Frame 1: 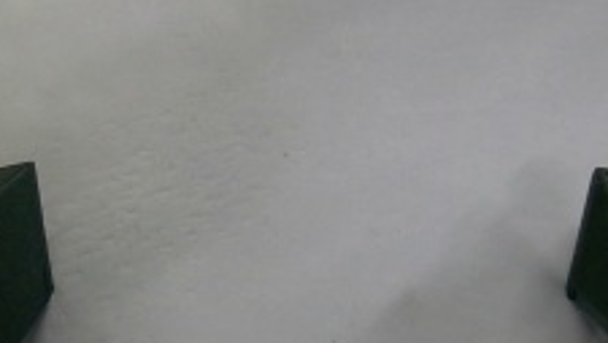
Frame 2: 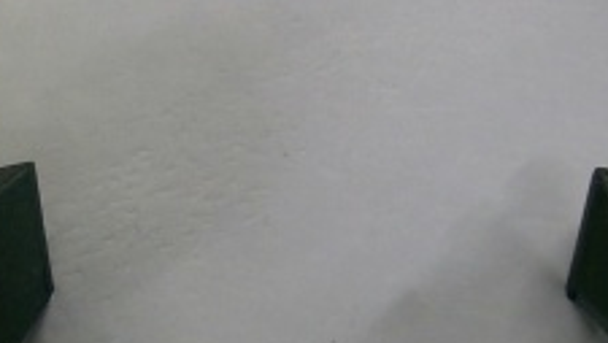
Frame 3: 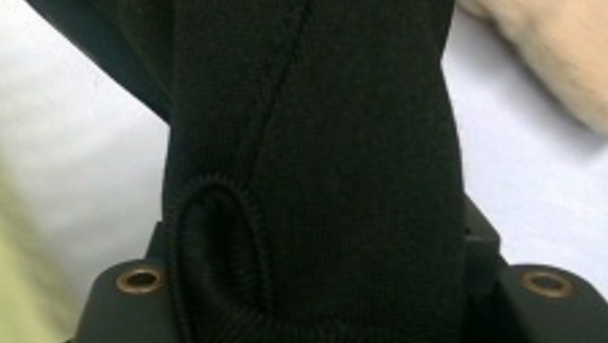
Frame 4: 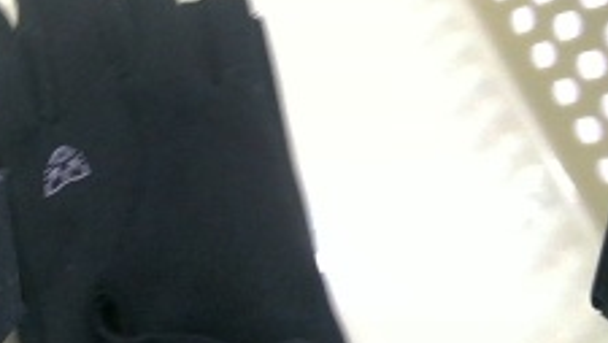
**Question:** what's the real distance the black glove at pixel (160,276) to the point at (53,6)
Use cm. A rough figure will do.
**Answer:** I'd say 11 centimetres.

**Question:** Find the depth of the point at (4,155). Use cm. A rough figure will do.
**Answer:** Estimated at 17 centimetres.

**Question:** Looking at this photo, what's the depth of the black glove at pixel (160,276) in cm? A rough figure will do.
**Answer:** It's roughly 15 centimetres from the lens.

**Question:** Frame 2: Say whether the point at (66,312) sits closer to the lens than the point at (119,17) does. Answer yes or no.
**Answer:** Yes.

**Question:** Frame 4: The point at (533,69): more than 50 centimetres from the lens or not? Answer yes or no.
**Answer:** No.

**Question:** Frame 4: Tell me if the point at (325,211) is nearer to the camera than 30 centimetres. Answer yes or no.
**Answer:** Yes.

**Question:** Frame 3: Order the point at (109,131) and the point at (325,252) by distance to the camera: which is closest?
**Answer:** The point at (325,252), by the look of it.

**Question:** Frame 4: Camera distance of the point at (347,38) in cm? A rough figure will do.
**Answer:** 22 centimetres or so.

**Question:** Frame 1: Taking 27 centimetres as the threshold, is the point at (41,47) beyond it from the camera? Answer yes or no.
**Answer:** No.

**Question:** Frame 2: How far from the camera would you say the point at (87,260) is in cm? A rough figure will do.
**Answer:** It's 10 centimetres away.

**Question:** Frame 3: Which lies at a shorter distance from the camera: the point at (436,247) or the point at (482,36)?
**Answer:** The point at (436,247), I think.

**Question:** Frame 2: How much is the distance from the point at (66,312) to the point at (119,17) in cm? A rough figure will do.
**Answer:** It's about 6 centimetres.

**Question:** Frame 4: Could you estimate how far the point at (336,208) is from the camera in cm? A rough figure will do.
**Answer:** Approximately 20 centimetres.

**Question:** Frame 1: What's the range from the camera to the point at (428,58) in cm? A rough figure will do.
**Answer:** Looks like 12 centimetres.

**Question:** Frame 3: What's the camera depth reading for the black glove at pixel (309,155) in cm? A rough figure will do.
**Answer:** About 7 centimetres.

